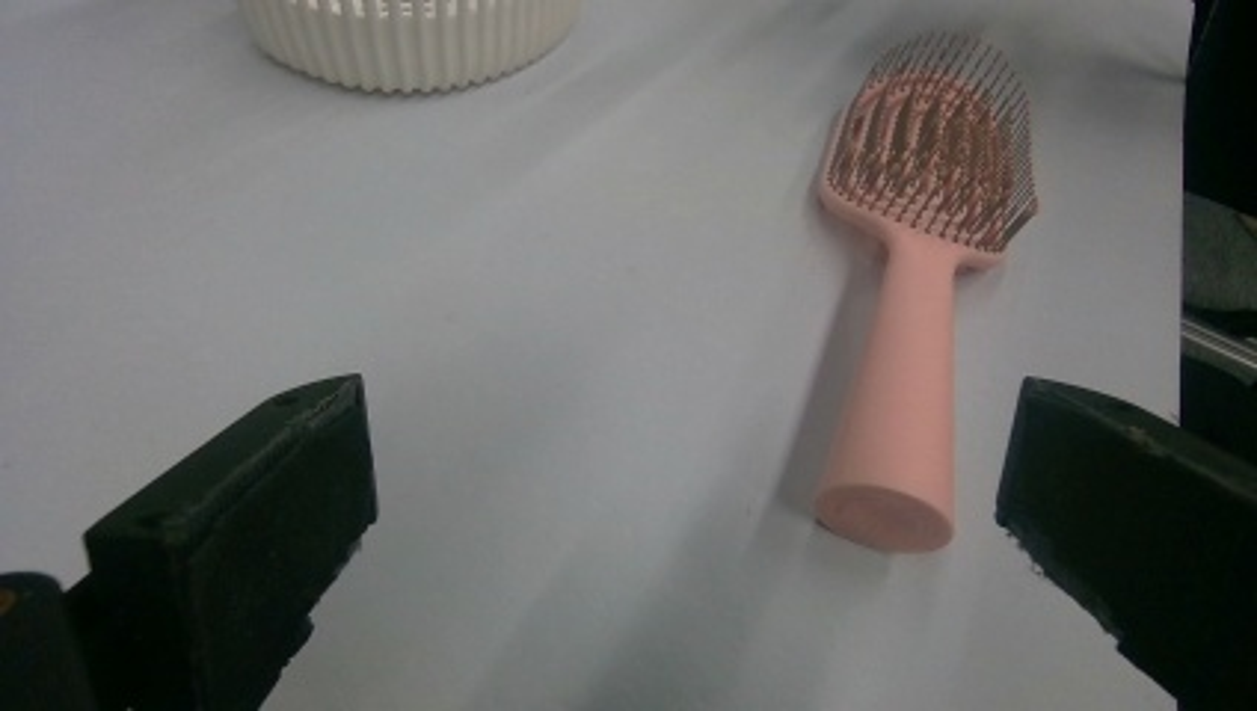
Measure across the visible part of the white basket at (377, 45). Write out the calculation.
Physical size ≈ 11.3 cm
Opposite edges: (259, 45), (552, 45)
Size in pixels = 552 - 259 = 293 px
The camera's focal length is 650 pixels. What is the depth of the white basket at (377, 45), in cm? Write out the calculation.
Depth = focal length · physical size / size in pixels = 650 · 11.3 / 293 = 25.1 cm
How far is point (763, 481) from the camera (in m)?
0.17
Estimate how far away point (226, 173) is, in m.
0.22
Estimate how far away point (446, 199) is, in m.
0.22
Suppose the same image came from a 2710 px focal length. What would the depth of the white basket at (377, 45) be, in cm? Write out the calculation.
Depth = focal length · physical size / size in pixels = 2710 · 11.3 / 293 = 104.5 cm
